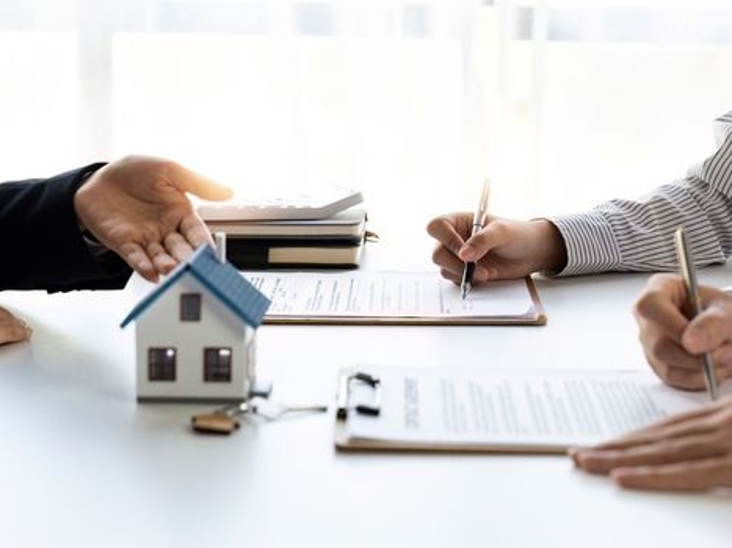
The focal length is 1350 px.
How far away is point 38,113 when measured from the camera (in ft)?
10.6

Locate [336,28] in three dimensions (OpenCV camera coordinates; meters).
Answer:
(-0.07, -0.56, 3.08)

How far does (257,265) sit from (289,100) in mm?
1489

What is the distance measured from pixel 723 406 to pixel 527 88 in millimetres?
2132

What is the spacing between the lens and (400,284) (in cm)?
161

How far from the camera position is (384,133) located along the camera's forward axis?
10.4 feet

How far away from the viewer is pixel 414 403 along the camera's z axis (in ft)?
3.79

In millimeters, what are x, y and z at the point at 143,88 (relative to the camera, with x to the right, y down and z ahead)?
(-519, -433, 3172)

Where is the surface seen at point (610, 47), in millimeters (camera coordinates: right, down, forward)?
(564, -523, 3093)

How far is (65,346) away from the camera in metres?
1.37

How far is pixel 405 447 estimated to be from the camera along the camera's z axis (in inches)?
41.9

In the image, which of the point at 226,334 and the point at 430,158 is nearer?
the point at 226,334

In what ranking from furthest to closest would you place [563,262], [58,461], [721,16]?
[721,16] > [563,262] > [58,461]

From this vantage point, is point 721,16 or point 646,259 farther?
point 721,16

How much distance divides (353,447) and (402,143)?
84.2 inches

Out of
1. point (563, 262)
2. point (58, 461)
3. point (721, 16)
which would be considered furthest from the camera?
point (721, 16)

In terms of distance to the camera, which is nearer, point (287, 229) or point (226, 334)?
point (226, 334)

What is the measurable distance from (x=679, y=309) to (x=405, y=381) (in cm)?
27

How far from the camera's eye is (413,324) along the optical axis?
144cm

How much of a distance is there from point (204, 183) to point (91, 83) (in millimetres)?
1735

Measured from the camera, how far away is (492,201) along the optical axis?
10.3 ft

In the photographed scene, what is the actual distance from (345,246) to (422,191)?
152 centimetres

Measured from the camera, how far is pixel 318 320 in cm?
145
